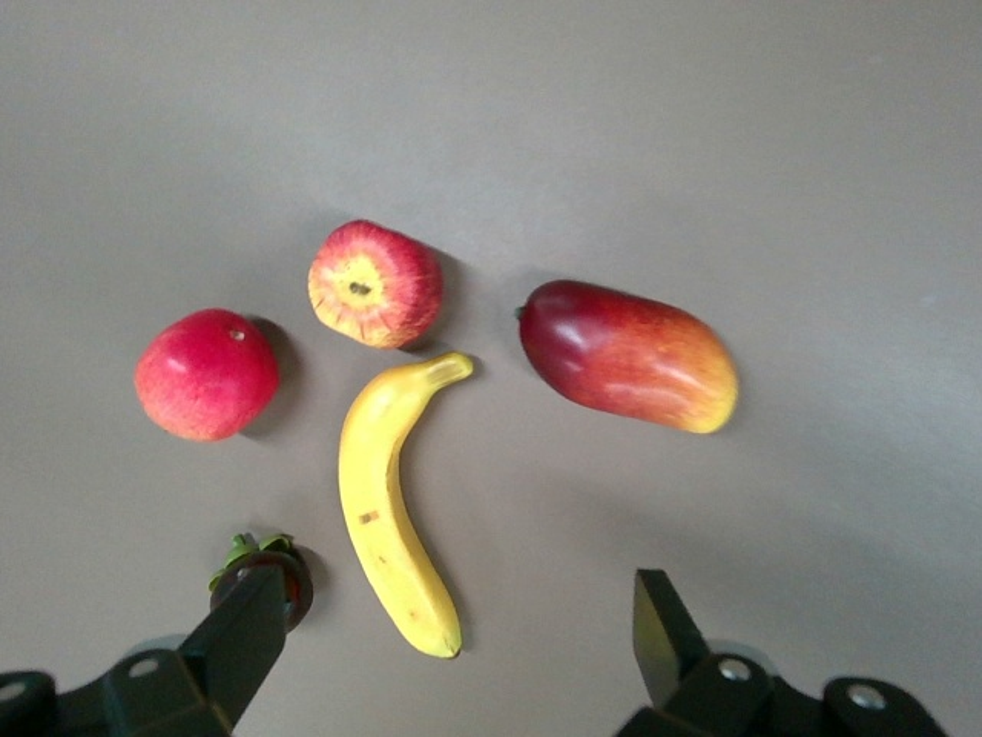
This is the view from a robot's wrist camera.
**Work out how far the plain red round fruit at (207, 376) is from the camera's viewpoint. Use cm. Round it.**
33 cm

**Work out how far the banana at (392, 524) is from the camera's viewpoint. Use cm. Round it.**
36 cm

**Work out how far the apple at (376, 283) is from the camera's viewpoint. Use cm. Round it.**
31 cm

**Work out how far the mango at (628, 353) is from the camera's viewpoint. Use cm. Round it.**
30 cm

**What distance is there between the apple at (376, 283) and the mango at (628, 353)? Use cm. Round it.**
13 cm

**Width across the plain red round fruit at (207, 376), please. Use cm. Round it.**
8 cm

